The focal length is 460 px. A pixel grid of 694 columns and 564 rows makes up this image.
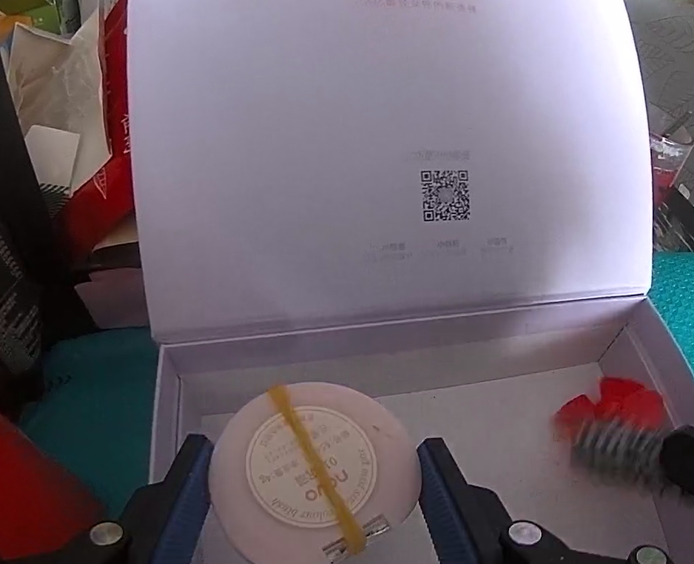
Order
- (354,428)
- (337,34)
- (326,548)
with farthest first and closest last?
(337,34) > (354,428) > (326,548)

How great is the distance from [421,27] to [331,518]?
0.538ft

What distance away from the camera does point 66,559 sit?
0.057 metres

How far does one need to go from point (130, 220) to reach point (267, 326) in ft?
0.276

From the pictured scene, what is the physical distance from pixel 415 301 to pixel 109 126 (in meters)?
0.153

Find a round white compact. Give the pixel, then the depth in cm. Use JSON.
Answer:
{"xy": [306, 481], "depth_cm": 10.3}

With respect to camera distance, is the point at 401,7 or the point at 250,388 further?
the point at 250,388

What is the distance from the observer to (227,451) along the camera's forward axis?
0.106m

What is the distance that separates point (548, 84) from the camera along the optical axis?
160 millimetres

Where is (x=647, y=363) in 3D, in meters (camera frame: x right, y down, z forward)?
(0.146, 0.035, 0.182)

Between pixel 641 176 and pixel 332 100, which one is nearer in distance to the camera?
pixel 332 100

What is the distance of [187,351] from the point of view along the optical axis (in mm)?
157

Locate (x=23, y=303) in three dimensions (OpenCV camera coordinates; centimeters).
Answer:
(-14.7, 0.7, 16.9)

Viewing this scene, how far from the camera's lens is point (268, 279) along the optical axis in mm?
157

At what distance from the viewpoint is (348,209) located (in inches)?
6.16

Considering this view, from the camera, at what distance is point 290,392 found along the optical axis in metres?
0.119

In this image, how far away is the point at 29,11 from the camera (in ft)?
0.875

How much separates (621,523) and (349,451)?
151 mm
